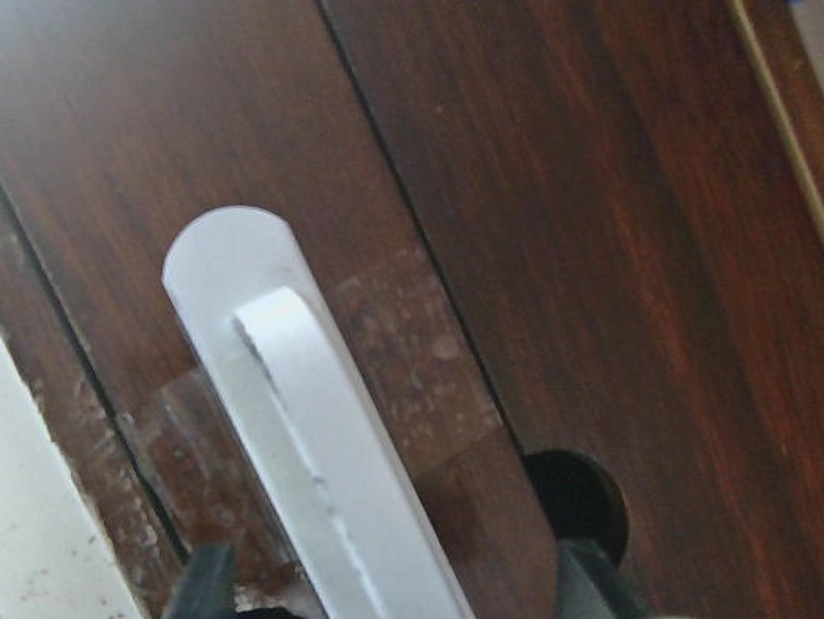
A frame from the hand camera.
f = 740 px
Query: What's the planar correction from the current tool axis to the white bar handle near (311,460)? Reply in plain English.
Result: Needs 1.6 cm left and 2.9 cm up to point at the white bar handle near (311,460).
